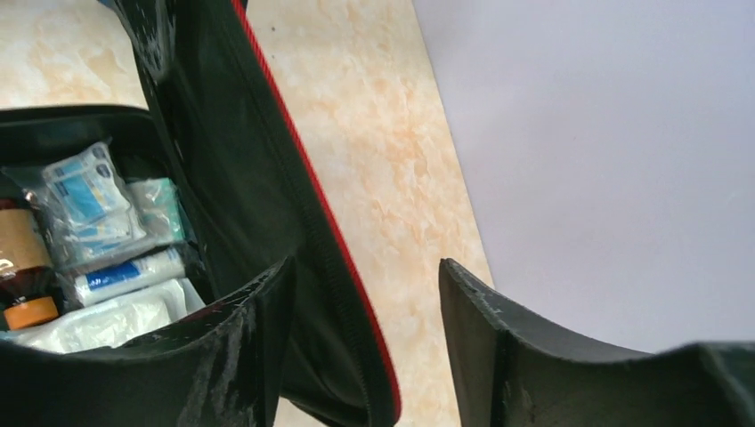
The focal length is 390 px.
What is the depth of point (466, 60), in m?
0.59
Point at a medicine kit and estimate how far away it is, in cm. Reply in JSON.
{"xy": [184, 302], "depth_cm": 33.8}
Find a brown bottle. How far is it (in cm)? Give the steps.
Location: (27, 275)
Endpoints: (17, 200), (31, 325)
Apparent span = sqrt((31 - 17)^2 + (325 - 200)^2) = 126 px
Physical span ≈ 9.9 cm
Distance from the camera = focal length * physical span / apparent span = 390 * 9.9 / 126 = 30.6 cm
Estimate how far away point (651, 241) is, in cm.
41.1
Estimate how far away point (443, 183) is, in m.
0.59
